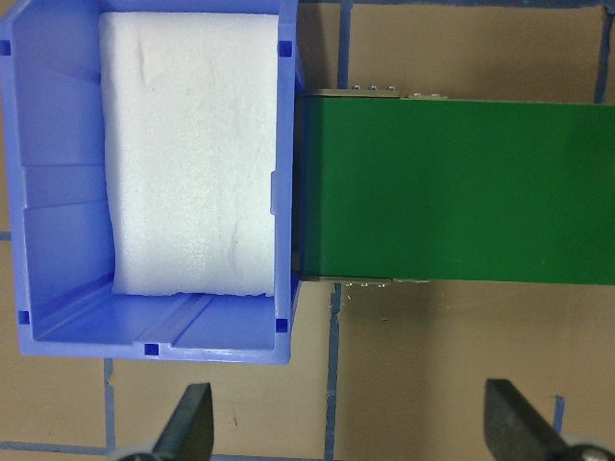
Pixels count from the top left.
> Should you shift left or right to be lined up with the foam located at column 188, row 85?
Left
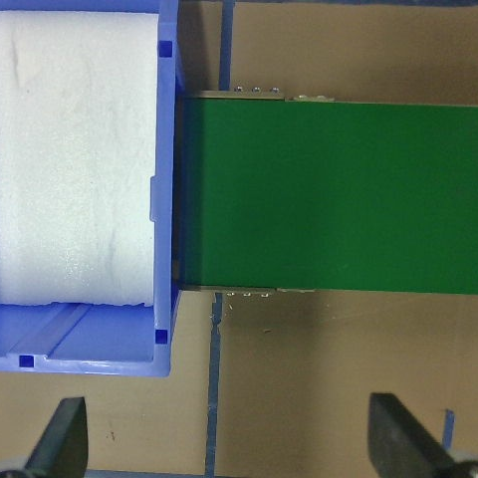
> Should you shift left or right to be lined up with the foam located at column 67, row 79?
Left
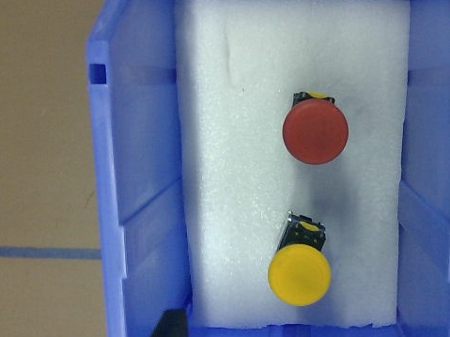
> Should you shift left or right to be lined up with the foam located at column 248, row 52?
Left
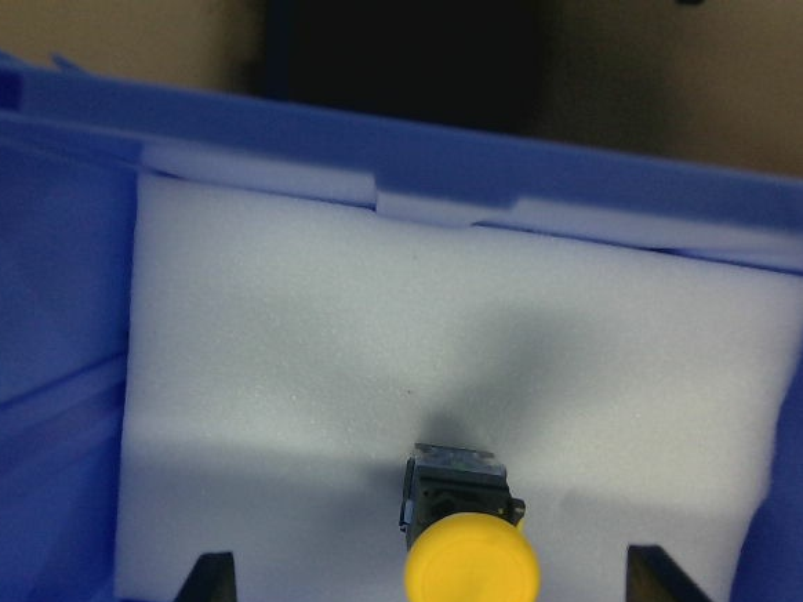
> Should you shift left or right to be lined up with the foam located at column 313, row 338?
Left
